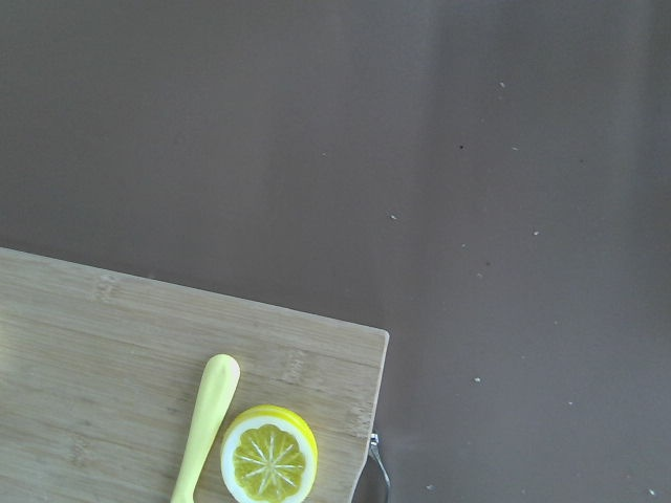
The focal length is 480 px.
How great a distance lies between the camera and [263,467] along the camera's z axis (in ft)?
0.94

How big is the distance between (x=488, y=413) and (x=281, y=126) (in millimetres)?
223

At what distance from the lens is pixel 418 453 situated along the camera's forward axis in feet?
1.00

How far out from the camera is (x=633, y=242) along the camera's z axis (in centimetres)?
28.4

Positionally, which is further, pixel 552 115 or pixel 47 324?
pixel 47 324

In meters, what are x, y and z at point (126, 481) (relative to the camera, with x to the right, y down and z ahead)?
(-0.138, 0.152, 0.318)

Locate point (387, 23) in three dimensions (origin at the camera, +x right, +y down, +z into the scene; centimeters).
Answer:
(3.2, -14.2, 30.4)

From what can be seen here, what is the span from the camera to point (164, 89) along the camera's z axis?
32.8 cm

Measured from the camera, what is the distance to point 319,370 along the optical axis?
0.977 feet

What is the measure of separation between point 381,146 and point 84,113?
8.22 inches

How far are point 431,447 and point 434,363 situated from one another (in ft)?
0.18

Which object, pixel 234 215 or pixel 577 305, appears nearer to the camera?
pixel 577 305

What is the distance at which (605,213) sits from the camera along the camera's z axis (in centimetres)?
28.6

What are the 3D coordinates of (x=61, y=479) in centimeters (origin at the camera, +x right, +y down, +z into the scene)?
(-18.6, 15.5, 32.6)

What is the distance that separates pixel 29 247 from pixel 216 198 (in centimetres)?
14.5

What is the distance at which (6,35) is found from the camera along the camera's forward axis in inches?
13.63

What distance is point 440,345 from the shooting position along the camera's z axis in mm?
302

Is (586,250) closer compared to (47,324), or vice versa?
(586,250)

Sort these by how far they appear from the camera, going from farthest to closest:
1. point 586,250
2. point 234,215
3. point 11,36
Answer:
1. point 11,36
2. point 234,215
3. point 586,250

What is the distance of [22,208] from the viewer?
0.35 meters

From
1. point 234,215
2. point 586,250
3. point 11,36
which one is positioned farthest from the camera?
point 11,36

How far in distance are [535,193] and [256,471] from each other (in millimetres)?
235

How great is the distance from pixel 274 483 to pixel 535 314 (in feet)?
0.61
